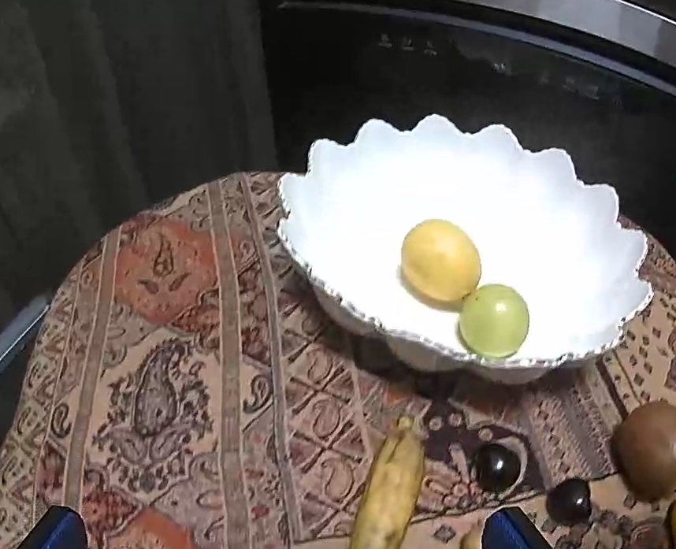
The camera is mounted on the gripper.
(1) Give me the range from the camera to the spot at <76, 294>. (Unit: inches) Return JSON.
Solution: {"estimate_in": 15.0}
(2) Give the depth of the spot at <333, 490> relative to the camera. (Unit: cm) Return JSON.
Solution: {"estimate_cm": 25.9}
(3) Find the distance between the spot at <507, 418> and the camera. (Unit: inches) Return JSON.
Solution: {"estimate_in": 11.6}
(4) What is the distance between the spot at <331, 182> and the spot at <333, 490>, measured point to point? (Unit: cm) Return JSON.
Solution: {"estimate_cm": 25.2}
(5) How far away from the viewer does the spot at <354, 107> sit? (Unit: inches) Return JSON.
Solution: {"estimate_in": 24.7}
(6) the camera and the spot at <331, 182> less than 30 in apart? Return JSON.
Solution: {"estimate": true}
